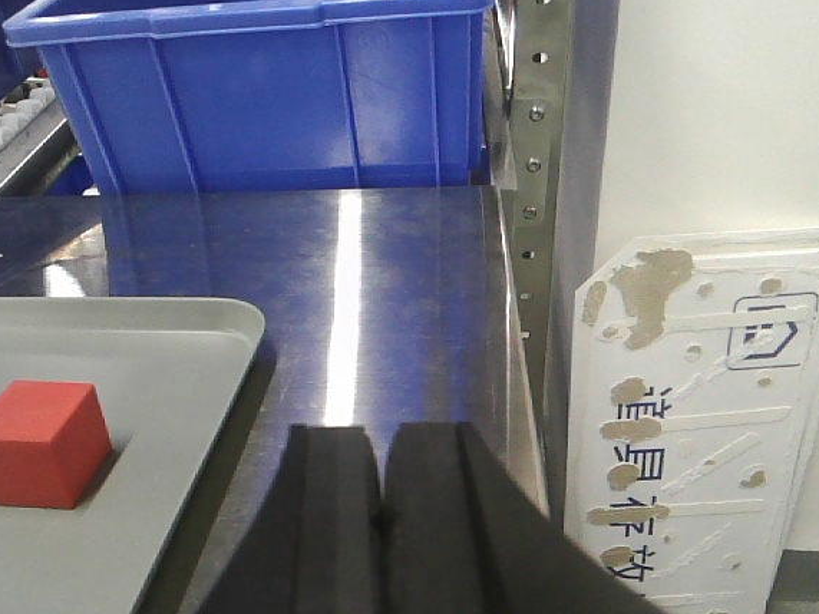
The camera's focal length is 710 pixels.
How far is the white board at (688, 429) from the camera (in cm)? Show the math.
Physical size ≈ 31.1 cm
Edge pixels: (568, 423), (815, 436)
Apparent size = √((815 - 568)² + (436 - 423)²) = 247 px
Distance from the camera = focal length · physical size / apparent size = 710 · 31.1 / 247 = 89.4 cm
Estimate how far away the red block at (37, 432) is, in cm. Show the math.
Physical size ≈ 4.9 cm
Edge pixels: (37, 380), (37, 507)
Apparent size = 507 - 380 = 127 px
Distance from the camera = focal length · physical size / apparent size = 710 · 4.9 / 127 = 27.4 cm
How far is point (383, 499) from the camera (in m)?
0.10
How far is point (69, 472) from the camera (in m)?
0.28
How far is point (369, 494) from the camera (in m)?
0.10
